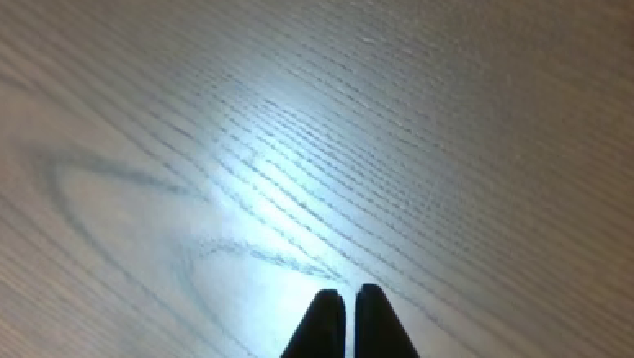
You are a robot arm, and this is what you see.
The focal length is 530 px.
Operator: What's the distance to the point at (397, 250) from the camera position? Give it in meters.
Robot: ~0.263 meters
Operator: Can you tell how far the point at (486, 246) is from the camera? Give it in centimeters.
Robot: ~24.9 centimeters
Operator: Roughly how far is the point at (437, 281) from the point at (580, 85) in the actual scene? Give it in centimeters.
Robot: ~11.4 centimeters
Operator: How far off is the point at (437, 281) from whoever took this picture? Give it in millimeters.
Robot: ~262 millimeters
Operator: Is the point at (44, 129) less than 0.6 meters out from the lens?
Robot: yes
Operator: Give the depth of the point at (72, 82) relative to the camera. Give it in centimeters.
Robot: ~28.9 centimeters
